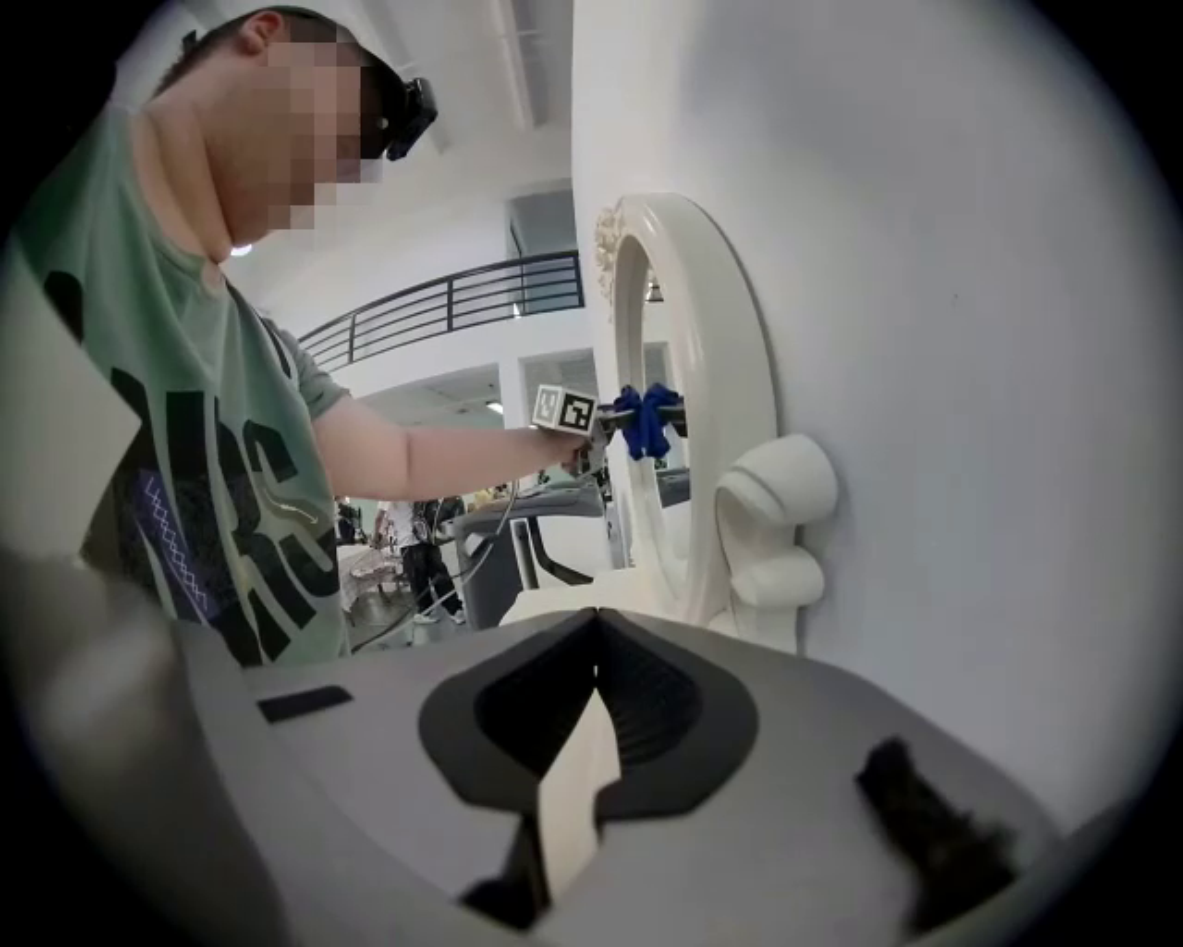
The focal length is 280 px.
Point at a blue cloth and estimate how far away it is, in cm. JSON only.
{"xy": [642, 435], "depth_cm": 51.2}
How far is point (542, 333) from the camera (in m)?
2.67
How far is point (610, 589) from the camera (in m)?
0.79
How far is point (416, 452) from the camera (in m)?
0.40
